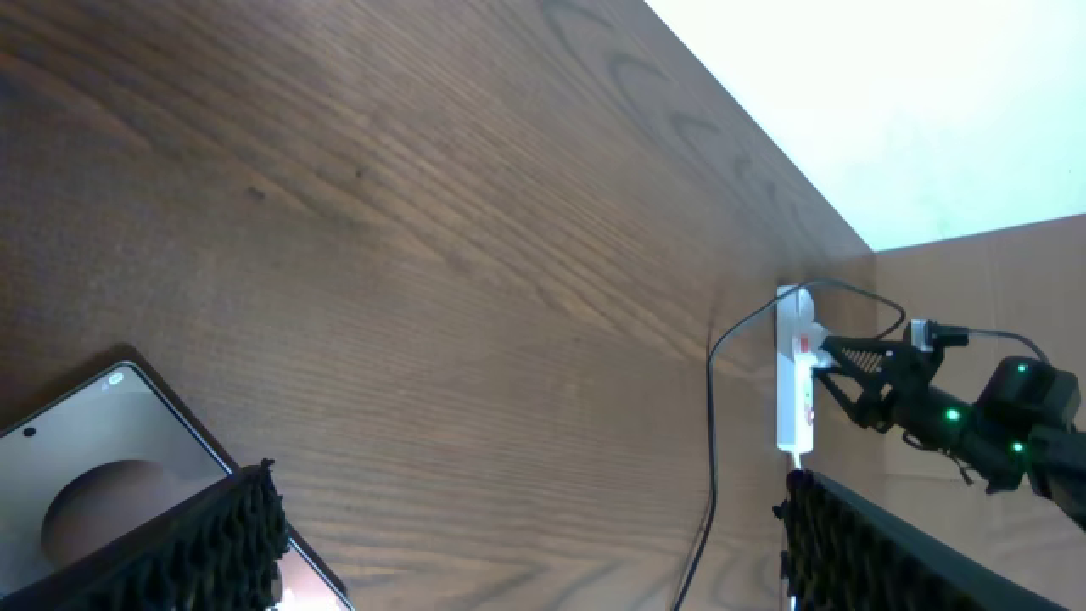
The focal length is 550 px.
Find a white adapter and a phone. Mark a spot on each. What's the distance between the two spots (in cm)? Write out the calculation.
White adapter: at (801, 333), depth ≈ 66.5 cm
Phone: at (111, 455), depth ≈ 22.1 cm
Difference across the image ≈ 48.6 cm
Depth difference = 66.5 − 22.1 = 44.4 cm
Distance = √(difference across the image² + depth difference²) = √(48.6² + 44.4²) = 65.8 cm
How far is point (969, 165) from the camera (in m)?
0.763
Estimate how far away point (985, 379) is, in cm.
86.8
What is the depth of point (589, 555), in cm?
41.5
